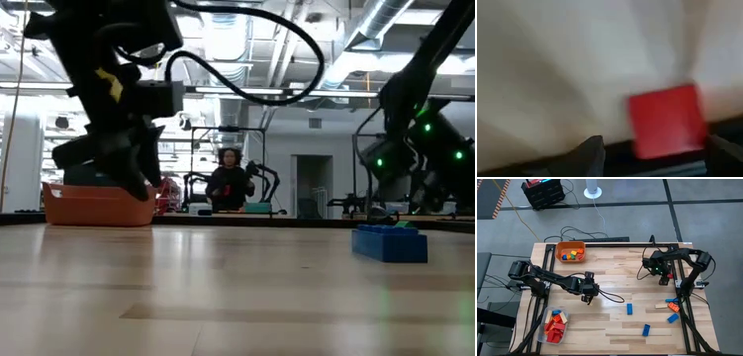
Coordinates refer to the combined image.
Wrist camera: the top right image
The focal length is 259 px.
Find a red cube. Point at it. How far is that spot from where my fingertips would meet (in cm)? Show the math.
Where the fingertips would meet: at (658, 147), depth ≈ 10.9 cm
Red cube: at (667, 120), depth ≈ 11.2 cm
Forward = object depth − fingertip depth = 11.2 − 10.9 = 0.3 cm
Right of the fingertips ≈ 0.4 cm
Down from the fingertips ≈ -1.1 cm
Straight-line distance = √(forward² + right² + down²) = √(0.3² + 0.4² + (-1.1)²) = 1.2 cm
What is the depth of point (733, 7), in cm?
7.8
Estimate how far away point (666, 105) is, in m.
0.11
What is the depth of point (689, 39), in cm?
8.7
